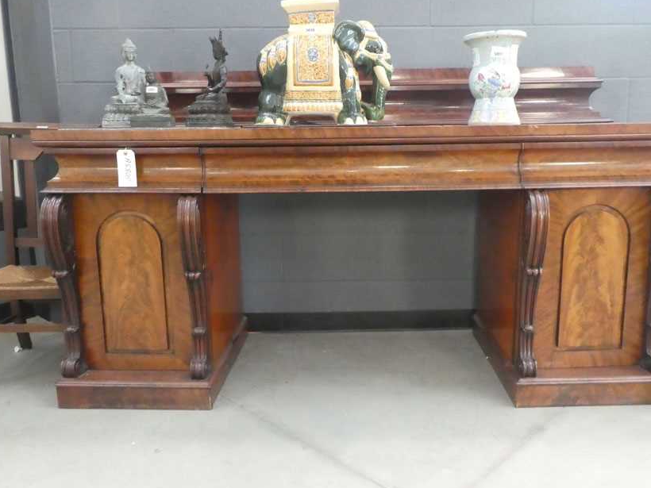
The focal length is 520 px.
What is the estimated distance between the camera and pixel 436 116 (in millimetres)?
2375

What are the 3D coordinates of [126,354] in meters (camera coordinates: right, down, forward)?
(-0.74, 0.41, 2.00)

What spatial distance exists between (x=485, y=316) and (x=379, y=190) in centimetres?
100

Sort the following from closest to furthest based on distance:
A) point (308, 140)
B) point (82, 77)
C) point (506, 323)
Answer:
point (308, 140) < point (506, 323) < point (82, 77)

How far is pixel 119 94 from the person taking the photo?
1.96 metres

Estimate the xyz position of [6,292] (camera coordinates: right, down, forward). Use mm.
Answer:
(-1244, 188, 2083)

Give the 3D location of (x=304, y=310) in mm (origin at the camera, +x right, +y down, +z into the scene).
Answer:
(-106, 337, 2678)

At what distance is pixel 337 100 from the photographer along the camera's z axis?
1871 mm

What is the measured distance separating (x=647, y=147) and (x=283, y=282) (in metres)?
1.67

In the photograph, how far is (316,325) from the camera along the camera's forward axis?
2.70m

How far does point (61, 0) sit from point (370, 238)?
5.98ft

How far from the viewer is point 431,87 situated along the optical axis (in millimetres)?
2334

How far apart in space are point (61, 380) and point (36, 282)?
0.42 metres

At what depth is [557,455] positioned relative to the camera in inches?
65.2

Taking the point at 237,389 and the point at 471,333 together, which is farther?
the point at 471,333

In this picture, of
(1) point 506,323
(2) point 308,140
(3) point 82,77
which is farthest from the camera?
(3) point 82,77

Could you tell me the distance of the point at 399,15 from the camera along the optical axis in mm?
2392

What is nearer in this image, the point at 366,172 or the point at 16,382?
the point at 366,172

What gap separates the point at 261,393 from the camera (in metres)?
2.09

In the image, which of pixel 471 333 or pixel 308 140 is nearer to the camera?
pixel 308 140

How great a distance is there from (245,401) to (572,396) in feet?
3.99

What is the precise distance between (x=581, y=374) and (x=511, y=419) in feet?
1.06

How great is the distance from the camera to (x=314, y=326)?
2.70 m
